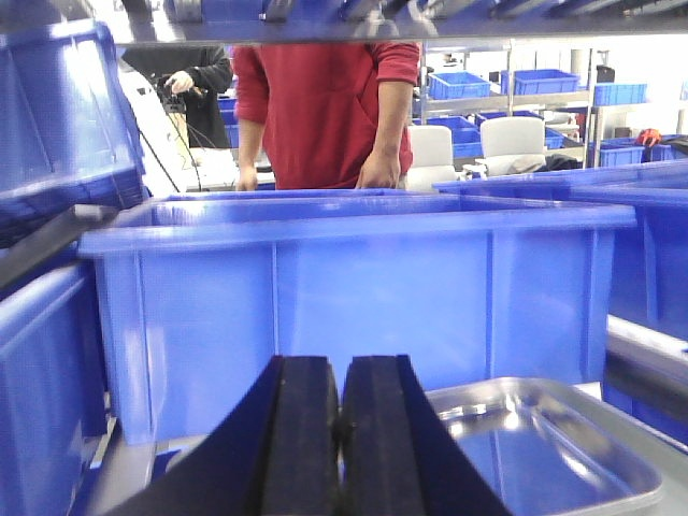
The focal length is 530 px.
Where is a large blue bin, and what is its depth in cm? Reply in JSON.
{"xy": [478, 287], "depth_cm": 49.3}
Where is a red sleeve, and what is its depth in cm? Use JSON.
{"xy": [398, 59], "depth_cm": 121.0}
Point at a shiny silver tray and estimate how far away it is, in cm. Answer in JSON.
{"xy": [524, 421], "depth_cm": 45.5}
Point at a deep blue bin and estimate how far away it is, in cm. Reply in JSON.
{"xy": [70, 147], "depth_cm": 59.4}
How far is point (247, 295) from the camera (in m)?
0.437
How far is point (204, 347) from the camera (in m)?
0.437
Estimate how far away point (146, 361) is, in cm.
42.7
